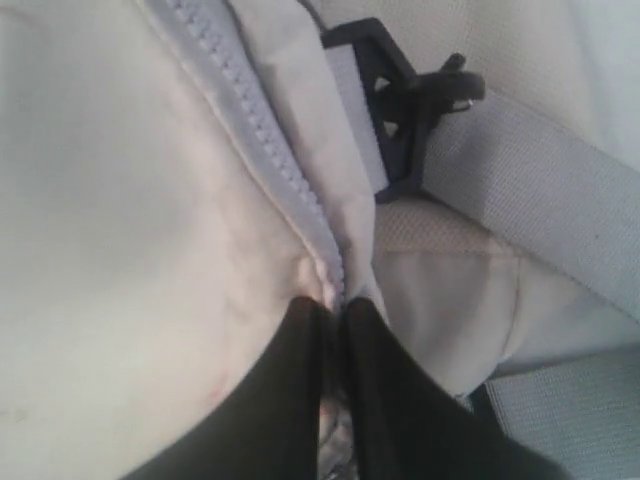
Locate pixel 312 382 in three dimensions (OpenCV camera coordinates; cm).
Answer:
(-0.1, 2.8, 8.5)

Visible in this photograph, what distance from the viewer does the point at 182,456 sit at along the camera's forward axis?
62 mm

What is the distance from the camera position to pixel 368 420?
7.2cm

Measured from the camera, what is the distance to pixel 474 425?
2.63 inches

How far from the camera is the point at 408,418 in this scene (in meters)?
0.070

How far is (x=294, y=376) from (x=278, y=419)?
12mm

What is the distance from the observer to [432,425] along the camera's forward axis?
0.068 m

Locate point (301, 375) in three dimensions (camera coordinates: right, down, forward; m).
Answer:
(-0.003, 0.027, 0.083)

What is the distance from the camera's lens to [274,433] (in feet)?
0.221

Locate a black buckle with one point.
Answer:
(405, 111)

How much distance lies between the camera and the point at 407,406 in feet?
0.239

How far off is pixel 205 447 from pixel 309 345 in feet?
0.105

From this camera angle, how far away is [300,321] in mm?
103

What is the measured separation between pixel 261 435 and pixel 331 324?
4.1 cm

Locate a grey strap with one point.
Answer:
[540, 191]
